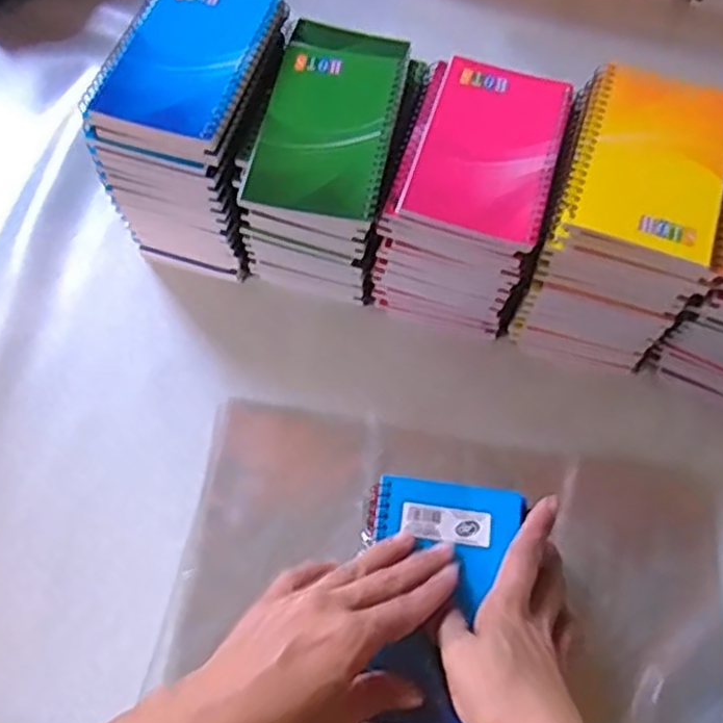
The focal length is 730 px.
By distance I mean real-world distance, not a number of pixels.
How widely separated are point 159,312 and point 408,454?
0.209 meters

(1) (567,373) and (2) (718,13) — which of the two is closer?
(1) (567,373)

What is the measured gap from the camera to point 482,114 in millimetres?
463

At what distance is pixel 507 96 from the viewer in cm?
47.1

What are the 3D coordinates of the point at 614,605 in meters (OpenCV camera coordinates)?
(0.155, 0.151, 0.469)

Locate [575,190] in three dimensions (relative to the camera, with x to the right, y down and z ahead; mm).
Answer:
(120, -97, 420)

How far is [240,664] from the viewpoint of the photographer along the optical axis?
0.342 meters

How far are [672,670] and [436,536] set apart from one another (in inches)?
6.53

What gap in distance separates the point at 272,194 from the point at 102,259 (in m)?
0.183

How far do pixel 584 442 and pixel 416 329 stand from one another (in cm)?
13.8

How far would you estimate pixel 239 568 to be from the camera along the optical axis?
460 mm

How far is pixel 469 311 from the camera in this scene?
0.506m

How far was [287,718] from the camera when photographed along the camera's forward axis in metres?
0.330

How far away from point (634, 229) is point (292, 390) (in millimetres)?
245

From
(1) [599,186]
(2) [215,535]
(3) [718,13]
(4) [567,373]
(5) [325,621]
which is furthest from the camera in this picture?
(3) [718,13]

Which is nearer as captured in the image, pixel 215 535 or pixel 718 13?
pixel 215 535

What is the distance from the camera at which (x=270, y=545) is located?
1.532ft

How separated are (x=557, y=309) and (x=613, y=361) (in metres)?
0.065

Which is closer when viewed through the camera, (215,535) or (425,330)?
(215,535)

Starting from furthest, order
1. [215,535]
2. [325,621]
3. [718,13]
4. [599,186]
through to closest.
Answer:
[718,13] → [215,535] → [599,186] → [325,621]

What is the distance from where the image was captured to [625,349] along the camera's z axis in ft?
1.656

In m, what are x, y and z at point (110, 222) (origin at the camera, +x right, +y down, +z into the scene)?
(-0.193, -0.107, 0.550)

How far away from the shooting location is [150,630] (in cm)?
44.9
